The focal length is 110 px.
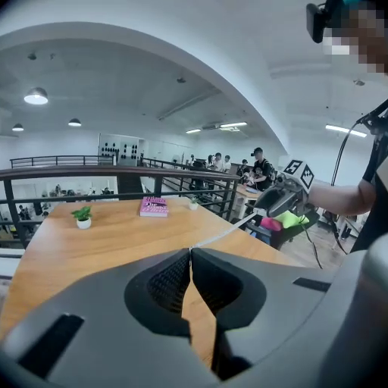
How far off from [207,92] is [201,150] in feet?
10.30

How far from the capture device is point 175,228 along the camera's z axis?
0.56 m

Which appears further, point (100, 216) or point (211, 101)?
point (211, 101)

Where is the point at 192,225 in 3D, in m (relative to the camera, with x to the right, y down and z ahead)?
(-0.010, 0.172, 0.613)

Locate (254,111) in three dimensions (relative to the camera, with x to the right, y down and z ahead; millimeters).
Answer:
(1018, -1365, 1553)

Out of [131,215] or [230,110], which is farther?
[230,110]

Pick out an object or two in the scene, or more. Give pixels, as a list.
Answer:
- tape [230,230]

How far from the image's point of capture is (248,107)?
1488 millimetres

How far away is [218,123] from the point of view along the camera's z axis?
15.709 feet

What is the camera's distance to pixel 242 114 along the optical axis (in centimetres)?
383.6

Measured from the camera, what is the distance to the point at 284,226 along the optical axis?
850 mm

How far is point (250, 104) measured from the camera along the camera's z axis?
136.7 cm

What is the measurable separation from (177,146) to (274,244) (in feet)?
19.61

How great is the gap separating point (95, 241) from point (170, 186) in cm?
323.9

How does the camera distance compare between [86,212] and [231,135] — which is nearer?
[86,212]

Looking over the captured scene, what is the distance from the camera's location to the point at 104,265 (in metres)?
0.26

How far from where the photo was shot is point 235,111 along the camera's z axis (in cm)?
368.5

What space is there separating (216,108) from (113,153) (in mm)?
6404
